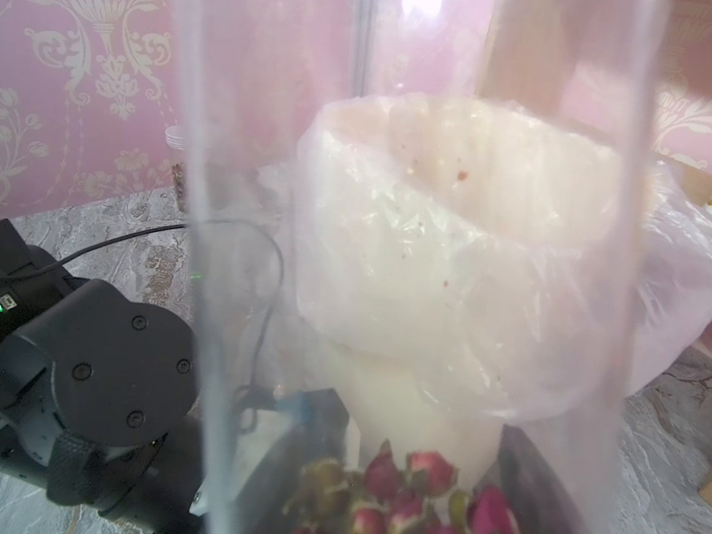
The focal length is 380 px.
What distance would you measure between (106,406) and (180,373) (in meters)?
0.030

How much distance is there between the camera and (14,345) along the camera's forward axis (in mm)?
171

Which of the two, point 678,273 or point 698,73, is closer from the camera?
point 678,273

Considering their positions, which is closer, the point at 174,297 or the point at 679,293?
the point at 679,293

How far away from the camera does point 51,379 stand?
0.167 m

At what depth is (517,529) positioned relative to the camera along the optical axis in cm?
8.1

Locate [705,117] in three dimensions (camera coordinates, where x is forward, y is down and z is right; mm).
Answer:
(427, -176, 443)

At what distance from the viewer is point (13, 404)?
0.638 ft

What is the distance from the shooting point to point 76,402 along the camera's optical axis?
167 mm

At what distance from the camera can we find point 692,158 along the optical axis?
45.0 cm

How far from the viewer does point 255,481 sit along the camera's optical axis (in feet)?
0.273

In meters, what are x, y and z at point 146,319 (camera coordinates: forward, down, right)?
(0.192, 0.022, -0.096)

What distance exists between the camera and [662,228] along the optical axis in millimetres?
180

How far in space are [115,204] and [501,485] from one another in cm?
70.5

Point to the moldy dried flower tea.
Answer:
(411, 521)

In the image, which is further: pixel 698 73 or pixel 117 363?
pixel 698 73

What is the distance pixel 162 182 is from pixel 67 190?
0.457 feet

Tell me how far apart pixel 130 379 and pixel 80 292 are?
4.1 cm
